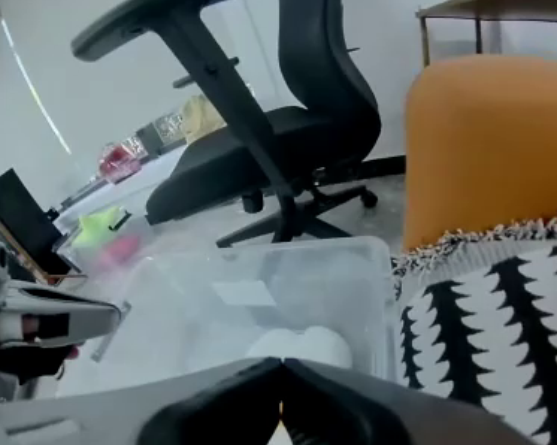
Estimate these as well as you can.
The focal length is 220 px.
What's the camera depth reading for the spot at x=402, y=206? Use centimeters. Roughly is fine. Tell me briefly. 85 centimetres from the camera.
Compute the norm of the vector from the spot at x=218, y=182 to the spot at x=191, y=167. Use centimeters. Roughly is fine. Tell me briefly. approx 7 centimetres
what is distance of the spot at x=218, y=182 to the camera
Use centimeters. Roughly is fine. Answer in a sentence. That's 43 centimetres.
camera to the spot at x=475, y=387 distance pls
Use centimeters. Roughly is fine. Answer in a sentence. I'd say 10 centimetres.
